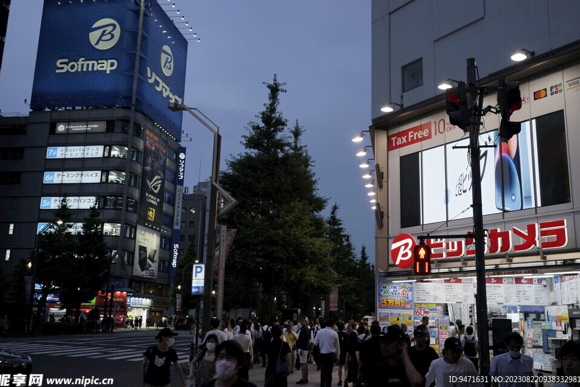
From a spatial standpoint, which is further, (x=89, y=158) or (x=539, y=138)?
(x=89, y=158)

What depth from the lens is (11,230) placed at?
232 ft

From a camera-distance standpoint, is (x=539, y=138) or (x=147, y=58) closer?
(x=539, y=138)

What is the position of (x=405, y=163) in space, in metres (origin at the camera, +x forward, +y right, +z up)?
(20.79, 4.60, 1.21)

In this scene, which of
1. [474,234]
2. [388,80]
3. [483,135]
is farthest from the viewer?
[388,80]

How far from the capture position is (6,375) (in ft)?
39.4

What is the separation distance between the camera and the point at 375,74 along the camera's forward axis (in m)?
22.4

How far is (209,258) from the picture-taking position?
590 inches

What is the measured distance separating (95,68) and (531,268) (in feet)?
229

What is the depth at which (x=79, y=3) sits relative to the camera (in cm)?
7629

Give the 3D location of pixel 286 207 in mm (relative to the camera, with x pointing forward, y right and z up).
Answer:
(30808, -193, -819)

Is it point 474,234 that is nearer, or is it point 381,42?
point 474,234

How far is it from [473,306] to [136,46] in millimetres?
66154

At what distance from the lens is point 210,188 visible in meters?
16.4

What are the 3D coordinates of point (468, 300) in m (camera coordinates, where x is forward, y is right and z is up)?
(17.70, 6.05, -3.64)

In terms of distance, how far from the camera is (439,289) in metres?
18.3

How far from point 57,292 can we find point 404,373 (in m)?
50.6

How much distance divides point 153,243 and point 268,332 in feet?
198

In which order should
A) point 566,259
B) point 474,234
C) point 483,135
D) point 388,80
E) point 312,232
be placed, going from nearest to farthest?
point 474,234, point 566,259, point 483,135, point 388,80, point 312,232

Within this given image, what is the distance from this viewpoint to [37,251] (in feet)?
144

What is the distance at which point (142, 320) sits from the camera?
7506cm

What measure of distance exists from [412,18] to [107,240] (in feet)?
189

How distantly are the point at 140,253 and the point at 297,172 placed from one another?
47109mm
